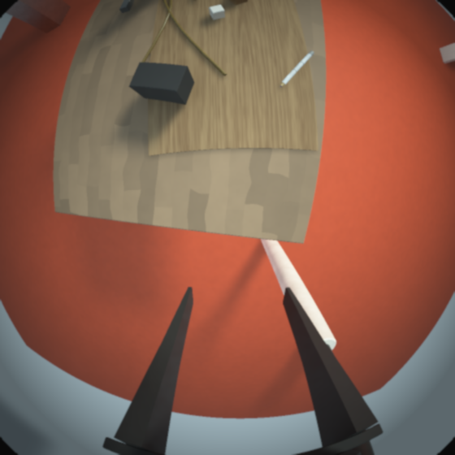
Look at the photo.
1. teleop check: sideways distance from claw to the cube at (217, 12)?
0.028 meters to the left.
2. teleop check: sideways distance from claw to the pen?
0.110 meters to the right.
3. teleop check: sideways distance from claw to the block at (162, 82)?
0.099 meters to the left.
4. teleop check: sideways distance from claw to point (166, 97)?
0.103 meters to the left.
